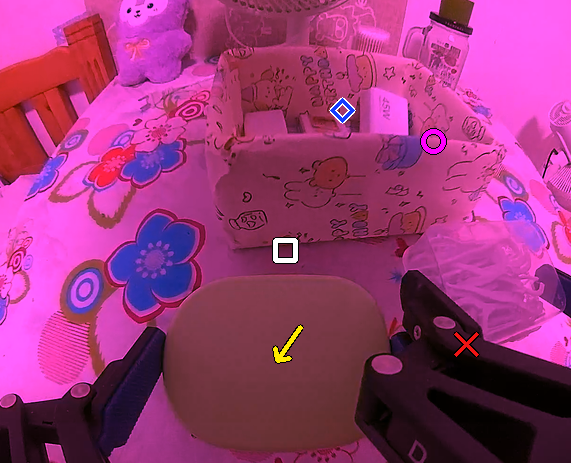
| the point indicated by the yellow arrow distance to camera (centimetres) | 9.8 |
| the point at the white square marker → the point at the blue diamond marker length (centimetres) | 16.4 |
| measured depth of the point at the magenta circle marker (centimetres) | 14.3 |
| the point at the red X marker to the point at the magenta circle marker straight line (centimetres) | 11.9 |
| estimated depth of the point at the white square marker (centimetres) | 21.4 |
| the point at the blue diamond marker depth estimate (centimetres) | 27.6 |
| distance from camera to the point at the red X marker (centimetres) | 6.3 |
